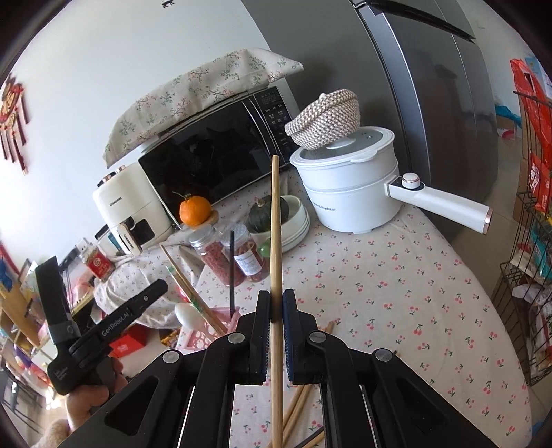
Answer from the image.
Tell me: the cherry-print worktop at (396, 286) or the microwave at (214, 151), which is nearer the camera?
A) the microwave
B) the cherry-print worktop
B
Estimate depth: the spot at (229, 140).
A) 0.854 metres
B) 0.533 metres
B
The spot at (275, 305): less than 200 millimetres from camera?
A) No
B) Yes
B
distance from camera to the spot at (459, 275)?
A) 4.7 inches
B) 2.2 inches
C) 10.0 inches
C
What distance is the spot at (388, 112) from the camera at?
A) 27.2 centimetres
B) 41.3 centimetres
B
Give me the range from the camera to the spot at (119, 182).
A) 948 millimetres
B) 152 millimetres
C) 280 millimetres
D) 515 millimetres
D
